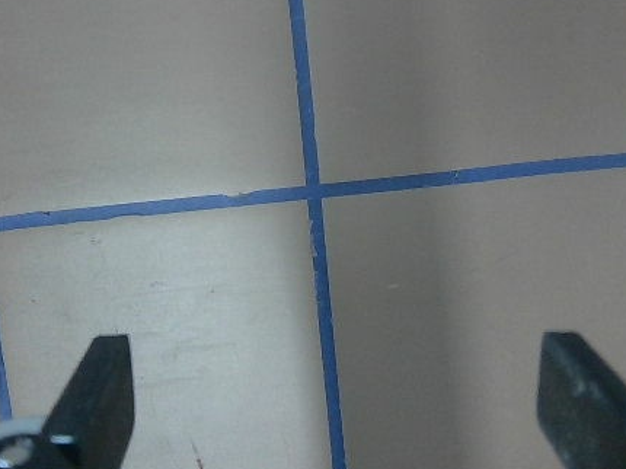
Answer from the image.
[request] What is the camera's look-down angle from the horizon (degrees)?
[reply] 80 degrees
